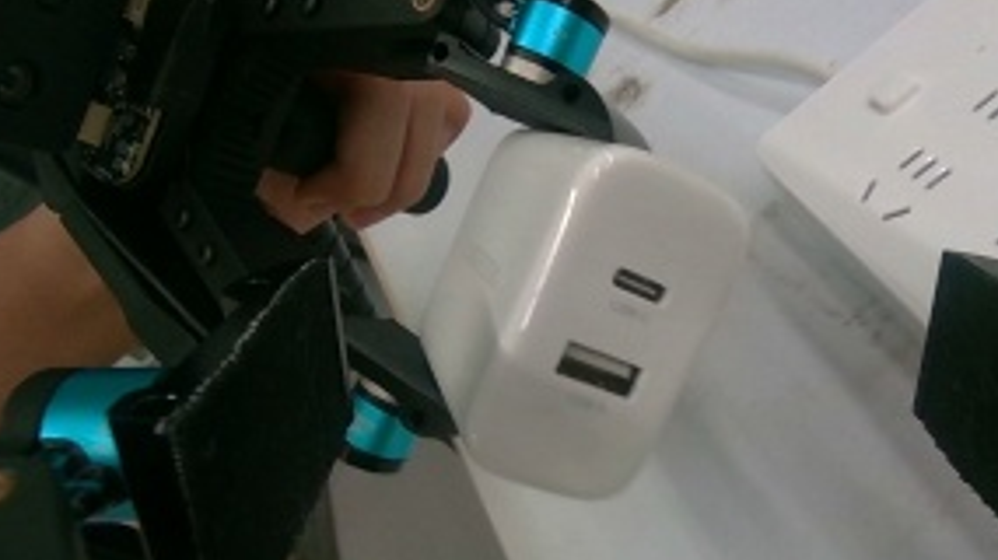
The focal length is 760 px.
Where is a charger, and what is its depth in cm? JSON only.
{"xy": [604, 243], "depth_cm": 10.1}
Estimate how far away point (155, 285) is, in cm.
15.4
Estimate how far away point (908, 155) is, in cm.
22.2
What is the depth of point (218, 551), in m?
0.076
